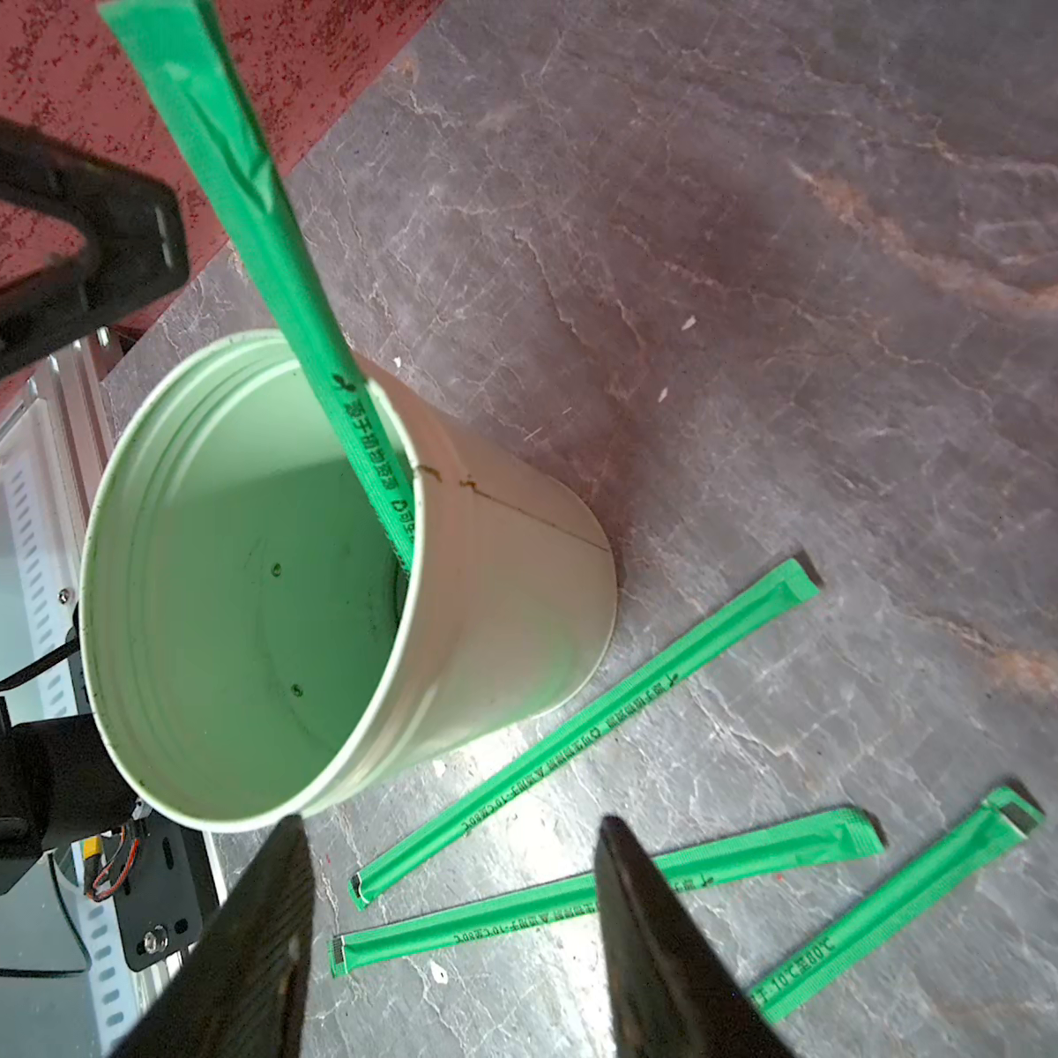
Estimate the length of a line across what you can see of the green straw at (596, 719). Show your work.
True span ≈ 23.8 cm
Endpoints: (350, 890), (806, 574)
Span in pixels = √((806 − 350)² + (890 − 574)²) = 555 px
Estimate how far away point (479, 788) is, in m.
0.258
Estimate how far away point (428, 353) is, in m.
0.304
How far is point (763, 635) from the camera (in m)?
0.218
